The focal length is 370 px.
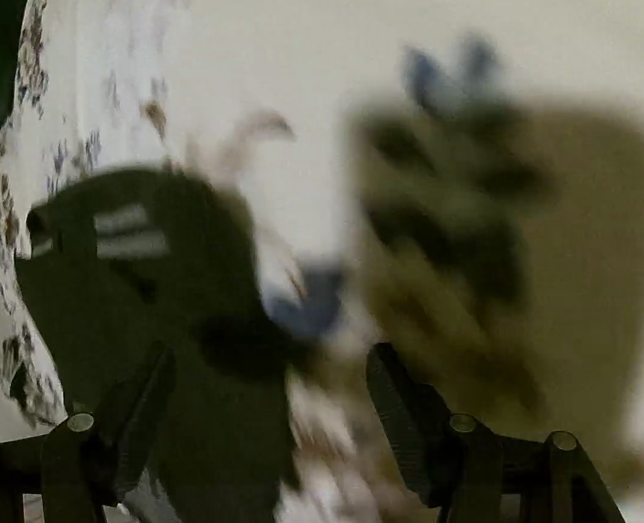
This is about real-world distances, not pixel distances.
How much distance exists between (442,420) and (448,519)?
0.093 ft

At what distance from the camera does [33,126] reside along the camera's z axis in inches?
12.38

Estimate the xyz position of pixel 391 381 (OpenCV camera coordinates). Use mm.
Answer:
(19, 32, 95)

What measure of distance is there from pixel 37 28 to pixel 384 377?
55.3 cm

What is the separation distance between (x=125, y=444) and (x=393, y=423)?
6.6 centimetres

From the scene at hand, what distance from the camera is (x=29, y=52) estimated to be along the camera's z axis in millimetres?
339

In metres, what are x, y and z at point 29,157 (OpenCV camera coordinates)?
(-0.352, -0.128, 0.336)

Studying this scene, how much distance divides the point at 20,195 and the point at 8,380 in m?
0.750

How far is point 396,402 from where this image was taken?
90 millimetres

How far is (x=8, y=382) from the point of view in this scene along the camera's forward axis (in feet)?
2.486

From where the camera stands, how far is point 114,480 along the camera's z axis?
5.9 cm

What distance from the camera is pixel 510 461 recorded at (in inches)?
2.72

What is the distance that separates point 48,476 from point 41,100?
1.317 feet

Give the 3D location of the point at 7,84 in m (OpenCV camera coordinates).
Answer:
(-0.520, -0.304, 0.403)

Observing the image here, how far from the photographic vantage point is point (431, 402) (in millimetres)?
87

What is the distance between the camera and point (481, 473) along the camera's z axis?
0.208ft

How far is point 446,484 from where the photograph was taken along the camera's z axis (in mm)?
66
